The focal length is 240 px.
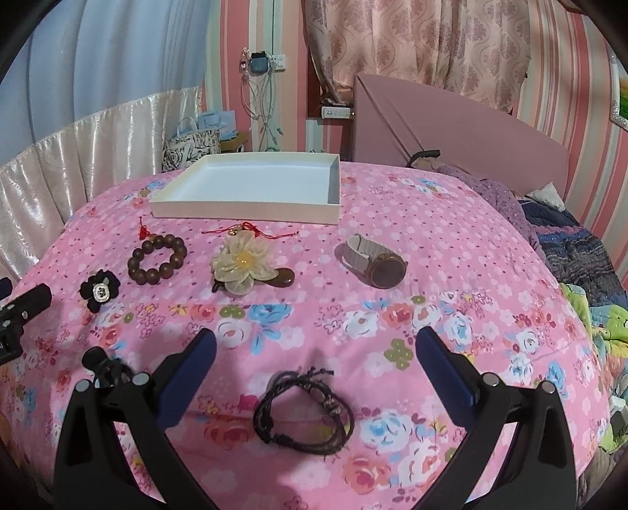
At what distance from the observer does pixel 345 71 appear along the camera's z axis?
94.9 centimetres

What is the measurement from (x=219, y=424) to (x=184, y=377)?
10.9 cm

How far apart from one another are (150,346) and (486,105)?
1.731 metres

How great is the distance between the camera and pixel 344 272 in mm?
278

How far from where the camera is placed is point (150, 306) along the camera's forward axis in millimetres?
224

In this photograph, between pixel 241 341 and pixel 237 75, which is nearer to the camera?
pixel 241 341

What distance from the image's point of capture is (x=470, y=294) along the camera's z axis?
24.8 centimetres

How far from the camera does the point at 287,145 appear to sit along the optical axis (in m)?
1.191

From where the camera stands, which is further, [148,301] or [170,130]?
[170,130]

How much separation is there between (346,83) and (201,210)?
111.7cm

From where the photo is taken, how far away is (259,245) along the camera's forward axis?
25.9 cm

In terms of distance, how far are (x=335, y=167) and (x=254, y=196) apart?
0.195 m

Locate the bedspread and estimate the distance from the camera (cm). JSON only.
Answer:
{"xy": [451, 235], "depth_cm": 33.5}

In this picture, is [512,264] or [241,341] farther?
[512,264]

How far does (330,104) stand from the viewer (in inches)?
41.62

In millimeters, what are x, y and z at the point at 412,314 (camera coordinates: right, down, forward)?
(102, 58, 230)

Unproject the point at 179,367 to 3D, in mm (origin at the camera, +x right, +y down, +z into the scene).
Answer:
(-49, 40, 72)

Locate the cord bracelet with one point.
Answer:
(304, 415)

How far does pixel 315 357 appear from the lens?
0.196 metres
